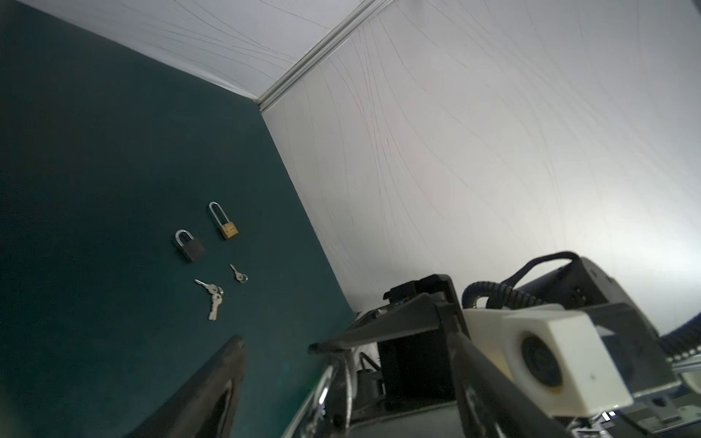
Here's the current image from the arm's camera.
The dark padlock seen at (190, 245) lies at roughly 15.7 in from the camera.
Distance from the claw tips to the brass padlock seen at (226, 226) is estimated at 17.4 in.
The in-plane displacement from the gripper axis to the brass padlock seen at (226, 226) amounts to 8.8 in to the left and 6.0 in down.
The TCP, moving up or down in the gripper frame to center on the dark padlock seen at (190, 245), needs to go 5.5 in down.
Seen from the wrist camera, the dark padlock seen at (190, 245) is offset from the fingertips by 9.8 in to the left.
